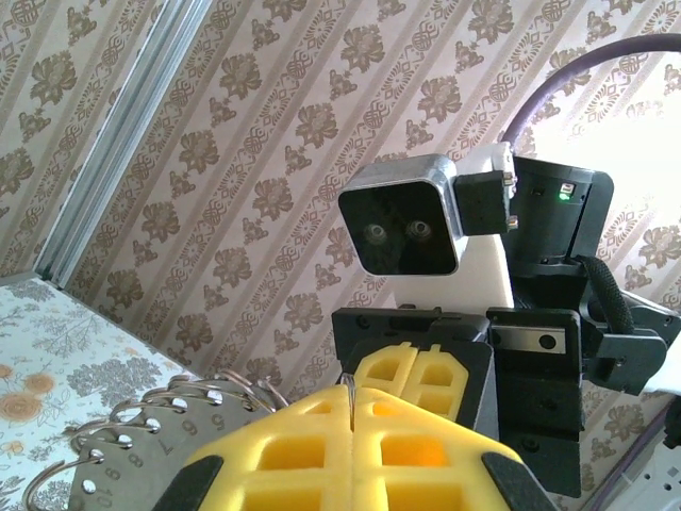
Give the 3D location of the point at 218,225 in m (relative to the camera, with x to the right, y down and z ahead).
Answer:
(-0.207, -0.051, 0.685)

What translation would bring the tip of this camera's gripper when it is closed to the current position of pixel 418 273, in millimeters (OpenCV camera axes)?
(28, -28, 70)

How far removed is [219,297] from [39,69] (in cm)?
39.2

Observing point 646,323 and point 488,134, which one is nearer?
point 646,323

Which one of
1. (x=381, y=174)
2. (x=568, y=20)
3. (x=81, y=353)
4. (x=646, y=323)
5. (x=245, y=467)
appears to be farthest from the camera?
(x=568, y=20)

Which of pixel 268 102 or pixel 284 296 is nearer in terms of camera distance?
pixel 268 102

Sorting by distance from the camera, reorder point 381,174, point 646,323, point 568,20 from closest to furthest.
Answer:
point 381,174 < point 646,323 < point 568,20

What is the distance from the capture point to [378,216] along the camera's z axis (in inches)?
6.14

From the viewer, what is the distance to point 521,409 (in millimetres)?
160

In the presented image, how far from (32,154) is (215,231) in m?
0.263

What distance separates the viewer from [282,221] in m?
0.678

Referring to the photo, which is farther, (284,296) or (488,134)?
(284,296)

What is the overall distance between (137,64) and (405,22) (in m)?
0.410

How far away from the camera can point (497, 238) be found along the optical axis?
163 millimetres

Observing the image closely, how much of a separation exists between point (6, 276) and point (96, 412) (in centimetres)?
30.2

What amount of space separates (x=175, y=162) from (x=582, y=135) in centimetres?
64.4

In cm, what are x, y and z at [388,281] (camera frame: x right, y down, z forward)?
(7.4, 4.2, 68.3)

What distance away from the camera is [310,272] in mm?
688

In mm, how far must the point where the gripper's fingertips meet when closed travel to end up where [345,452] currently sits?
29

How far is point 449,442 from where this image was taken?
2.66 inches

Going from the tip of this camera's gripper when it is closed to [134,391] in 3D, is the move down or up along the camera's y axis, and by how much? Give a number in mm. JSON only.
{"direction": "down", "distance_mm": 144}

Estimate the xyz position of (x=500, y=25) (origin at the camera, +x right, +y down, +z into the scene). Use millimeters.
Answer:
(234, -345, 613)

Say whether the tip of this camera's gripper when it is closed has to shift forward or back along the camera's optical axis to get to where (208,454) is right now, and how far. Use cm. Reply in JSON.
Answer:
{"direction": "back", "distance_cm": 2.8}

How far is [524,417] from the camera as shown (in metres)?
0.160

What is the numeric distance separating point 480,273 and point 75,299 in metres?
0.686

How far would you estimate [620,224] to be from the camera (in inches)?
25.54

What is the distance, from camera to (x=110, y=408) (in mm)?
496
